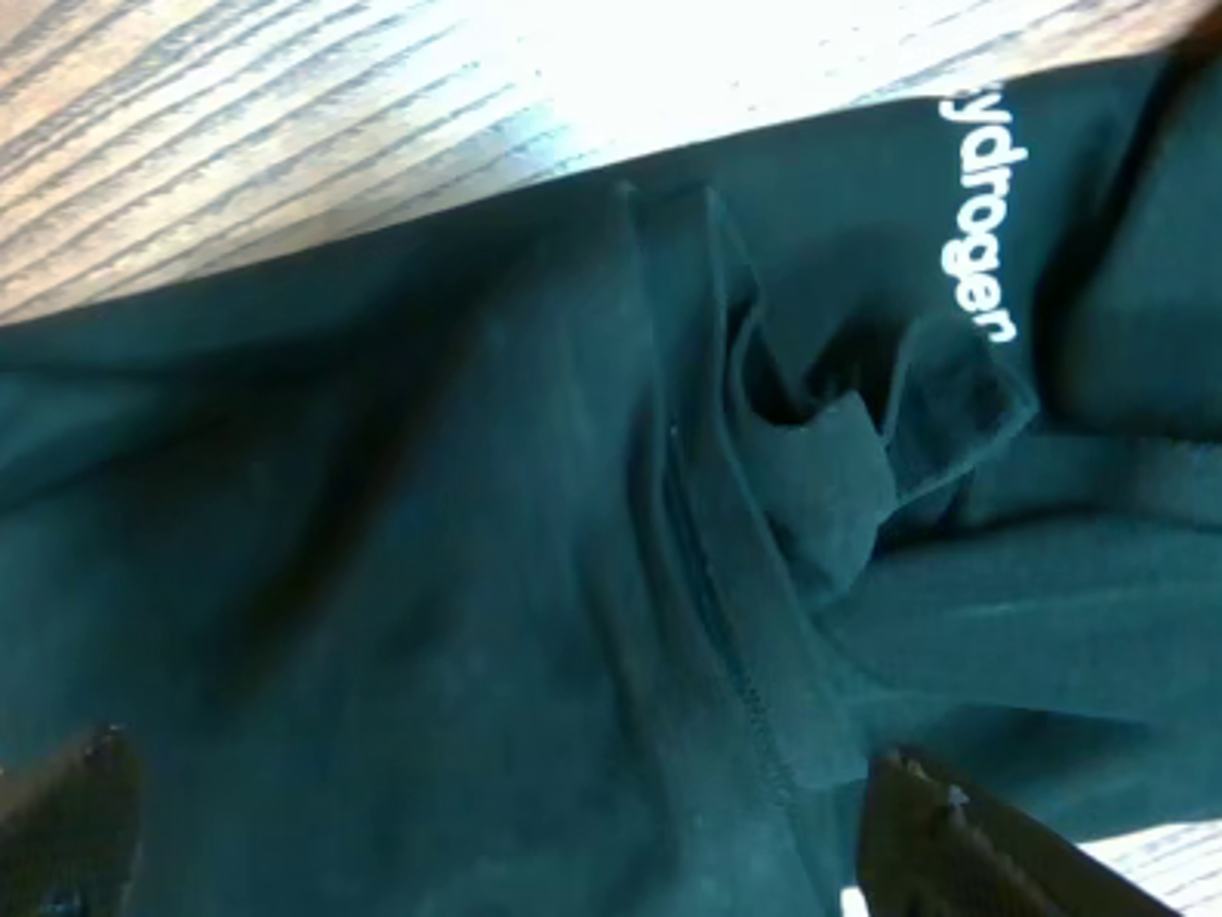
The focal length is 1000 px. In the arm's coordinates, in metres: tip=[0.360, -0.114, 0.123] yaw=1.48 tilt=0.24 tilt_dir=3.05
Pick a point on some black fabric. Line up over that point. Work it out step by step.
Black fabric: at (644, 487)
Going straight down, the gripper lands at: (502, 485)
Offset right in the picture ≈ 0.028 m
Offset up in the picture ≈ 0.001 m
Picture right, in the arm's axes = (cos(yaw), sin(yaw)) = (cos(1.48), sin(1.48)) = (0.091, 0.996)
Picture up, in the arm's axes = (-sin(yaw), cos(yaw)) = (-0.996, 0.091)
Move = offset right × picture right + offset up × picture up = 0.028 × (0.091, 0.996) + 0.001 × (-0.996, 0.091) = (0.002, 0.028) m
New position = tip + move = (0.360, -0.114) + (0.002, 0.028) = (0.362, -0.086) m
Distance to move = √(0.002² + 0.028²) = 0.028 m
Lined up already (within 0.02 m)? 0.028 ≥ 0.02, so no
